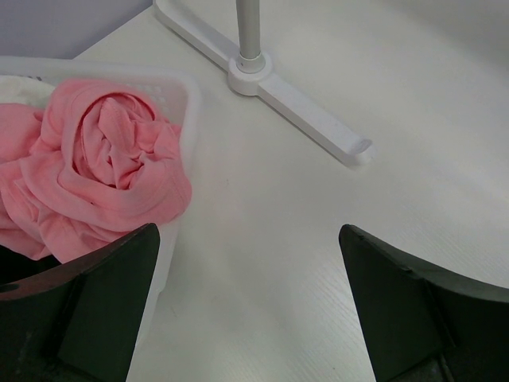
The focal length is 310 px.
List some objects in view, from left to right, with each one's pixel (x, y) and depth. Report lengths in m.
1. white cloth: [26, 91]; 0.318 m
2. pink cloth: [101, 162]; 0.239 m
3. white plastic basket: [176, 94]; 0.301 m
4. white metal stand: [250, 70]; 0.378 m

